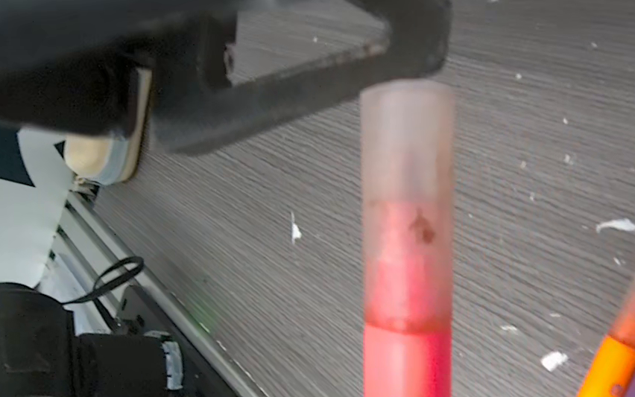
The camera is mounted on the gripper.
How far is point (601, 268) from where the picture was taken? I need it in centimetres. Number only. 19.4
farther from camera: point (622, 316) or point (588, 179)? point (588, 179)
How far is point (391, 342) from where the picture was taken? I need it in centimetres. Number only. 7.5
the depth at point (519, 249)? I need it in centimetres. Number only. 22.3
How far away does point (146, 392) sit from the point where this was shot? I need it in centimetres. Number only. 36.7
